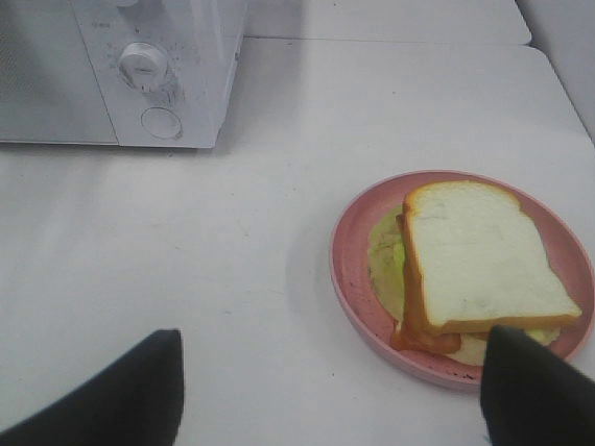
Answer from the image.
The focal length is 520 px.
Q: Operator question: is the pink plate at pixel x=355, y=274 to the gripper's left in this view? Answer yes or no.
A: No
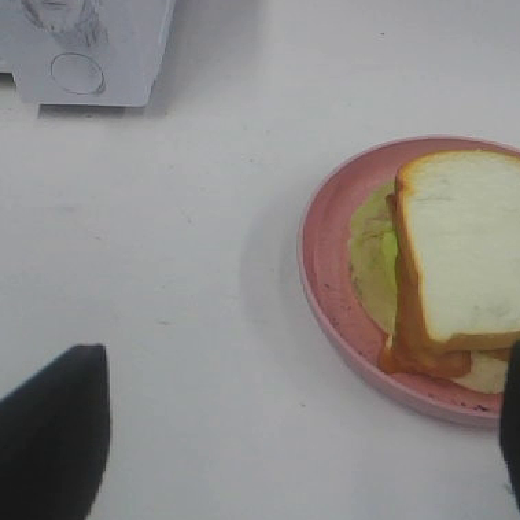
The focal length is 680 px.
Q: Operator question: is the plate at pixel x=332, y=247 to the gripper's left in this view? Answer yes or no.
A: No
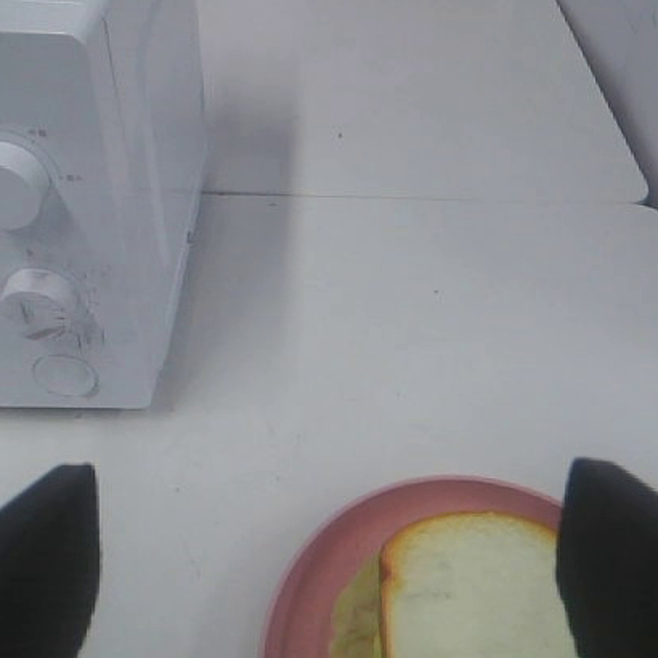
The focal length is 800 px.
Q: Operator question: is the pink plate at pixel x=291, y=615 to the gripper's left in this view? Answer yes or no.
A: Yes
